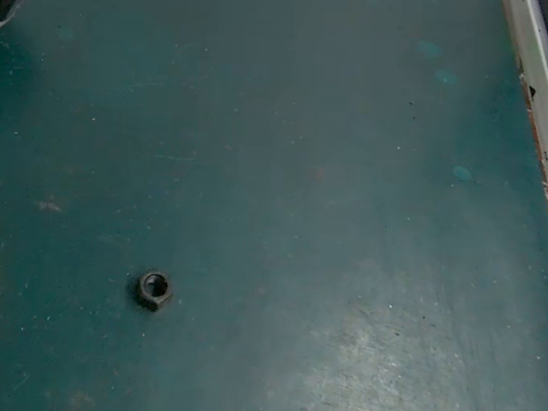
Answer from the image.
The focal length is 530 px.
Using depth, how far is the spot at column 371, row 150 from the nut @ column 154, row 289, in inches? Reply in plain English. It comes to 7.1 in.
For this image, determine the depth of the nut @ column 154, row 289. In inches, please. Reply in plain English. Approximately 11.1 in.
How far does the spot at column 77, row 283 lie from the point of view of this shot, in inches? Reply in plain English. Its depth is about 10.5 in.
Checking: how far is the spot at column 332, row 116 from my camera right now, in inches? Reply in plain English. Roughly 15.5 in.
